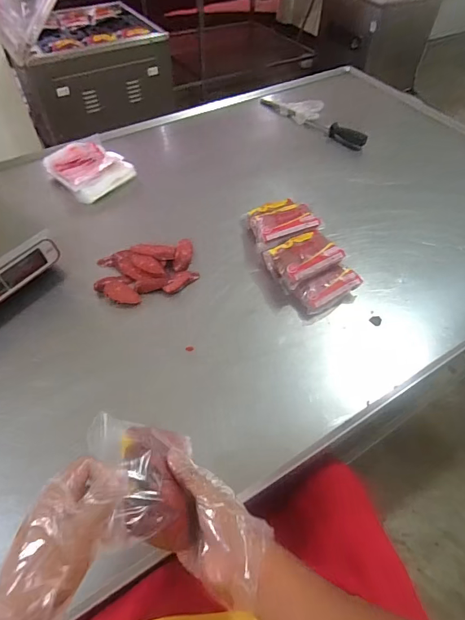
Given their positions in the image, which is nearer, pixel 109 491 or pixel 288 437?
pixel 109 491

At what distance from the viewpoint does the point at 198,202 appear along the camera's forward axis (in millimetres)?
1231

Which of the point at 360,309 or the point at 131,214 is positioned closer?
the point at 360,309

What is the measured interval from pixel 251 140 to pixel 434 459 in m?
1.30

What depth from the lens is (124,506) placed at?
40.6cm

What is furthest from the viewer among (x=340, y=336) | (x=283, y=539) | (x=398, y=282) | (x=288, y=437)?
(x=398, y=282)

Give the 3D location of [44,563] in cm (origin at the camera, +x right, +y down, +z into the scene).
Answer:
(-16.3, 21.9, 33.8)

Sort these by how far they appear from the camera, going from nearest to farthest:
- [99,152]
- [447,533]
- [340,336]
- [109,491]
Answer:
1. [109,491]
2. [340,336]
3. [99,152]
4. [447,533]

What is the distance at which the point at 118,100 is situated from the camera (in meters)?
1.83

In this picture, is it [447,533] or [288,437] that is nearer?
[288,437]

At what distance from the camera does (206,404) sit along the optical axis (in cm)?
72.2

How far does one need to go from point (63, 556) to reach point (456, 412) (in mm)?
1463

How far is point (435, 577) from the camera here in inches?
48.05

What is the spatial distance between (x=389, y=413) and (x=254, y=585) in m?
1.19

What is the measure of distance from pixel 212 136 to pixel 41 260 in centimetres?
84.7

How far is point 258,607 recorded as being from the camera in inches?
15.47

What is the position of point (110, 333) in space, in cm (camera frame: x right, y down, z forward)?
(-24.7, 4.7, 79.0)

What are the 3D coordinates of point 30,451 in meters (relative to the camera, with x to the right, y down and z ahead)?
(-0.334, 0.234, 0.648)

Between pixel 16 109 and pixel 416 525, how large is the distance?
7.620 ft

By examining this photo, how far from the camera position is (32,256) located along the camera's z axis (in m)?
0.80

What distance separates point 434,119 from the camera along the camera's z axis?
1.18 m

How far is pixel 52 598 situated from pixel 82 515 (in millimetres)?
64

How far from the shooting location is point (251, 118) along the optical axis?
4.391 feet
